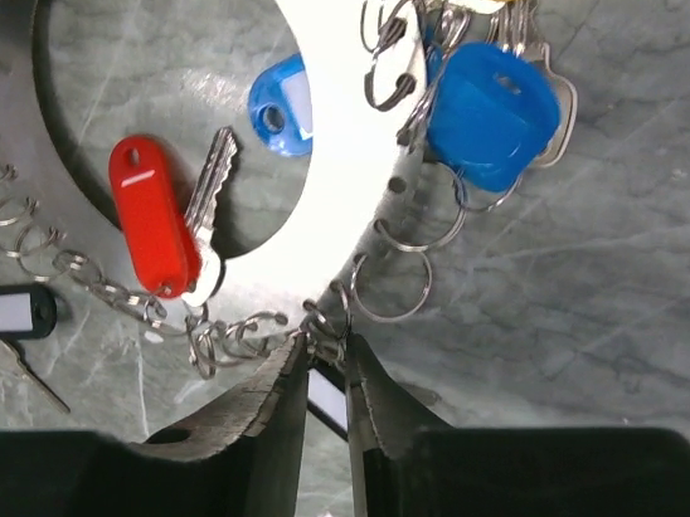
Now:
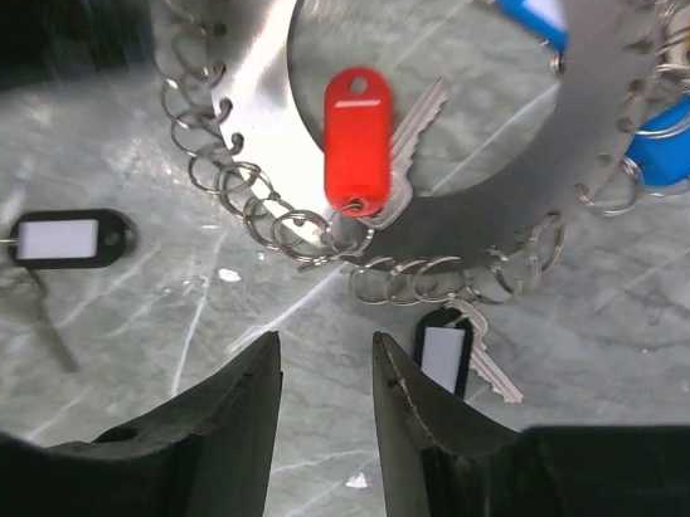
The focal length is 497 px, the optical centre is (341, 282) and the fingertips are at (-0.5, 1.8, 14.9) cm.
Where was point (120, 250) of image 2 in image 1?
[52, 321]
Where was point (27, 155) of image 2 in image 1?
out of view
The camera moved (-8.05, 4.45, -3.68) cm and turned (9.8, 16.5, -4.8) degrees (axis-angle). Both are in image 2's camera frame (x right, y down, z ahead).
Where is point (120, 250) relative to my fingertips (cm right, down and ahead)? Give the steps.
In image 1: (52, 321)
Lens distortion: small
Corrected for the turn = (52, 321) rotated by (-9.8, -16.5, 4.8) degrees = (-207, 392)
Parallax in x = -207 - 120 = -327 px
Pixels from centre = -207 - 341 = -548 px
Depth = (focal length * move right - pixels from centre * move ahead) / parallax = (497 * (-8.05) - (-548) * (-3.68)) / (-327) = (-4000.85 - 2016.64) / (-327) = -6017.49 / (-327) = 18.4 cm
Right of the camera = (x - centre x) * depth / focal length = (120 - 341) * 18.4 / 497 = -8.2 cm
Down from the camera = (y - centre y) * depth / focal length = (250 - 282) * 18.4 / 497 = -1.2 cm
From the fingertips = (right, down, depth) - fingertips = (-8.2, -1.2, 18.4) - (-0.5, 1.8, 14.9) = (-7.7, -3.0, 3.5) cm
Is that point where the fingertips would close? no
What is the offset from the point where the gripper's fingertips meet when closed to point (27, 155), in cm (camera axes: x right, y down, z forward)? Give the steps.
In image 1: out of view, so can't triangulate
Depth ~ 18.1 cm
Right of the camera ~ -11.6 cm
Down from the camera ~ -4.7 cm
From the fingertips = (right, down, depth) - fingertips = (-11.6, -4.7, 18.1) - (-0.5, 1.8, 14.9) = (-11.1, -6.5, 3.2) cm
Is that point where the fingertips would close? no
